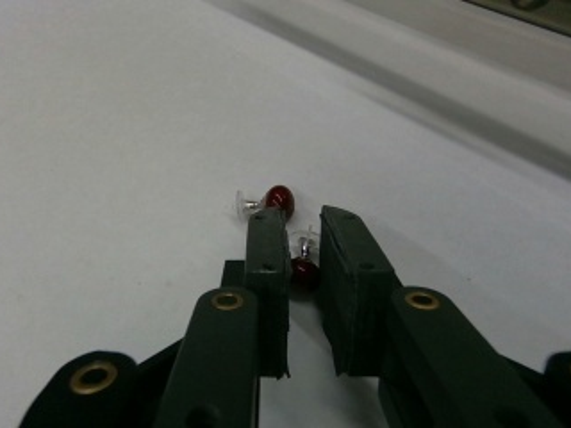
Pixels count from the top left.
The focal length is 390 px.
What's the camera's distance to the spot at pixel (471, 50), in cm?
The spot at pixel (471, 50) sits about 15.2 cm away.
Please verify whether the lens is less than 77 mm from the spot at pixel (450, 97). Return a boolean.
false
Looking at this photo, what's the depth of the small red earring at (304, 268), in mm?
Depth: 91 mm.
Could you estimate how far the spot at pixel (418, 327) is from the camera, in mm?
Close to 62 mm.
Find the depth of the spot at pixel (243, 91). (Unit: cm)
The depth is 15.1 cm.
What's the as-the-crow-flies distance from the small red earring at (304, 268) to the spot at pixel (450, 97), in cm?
approx 9.2 cm
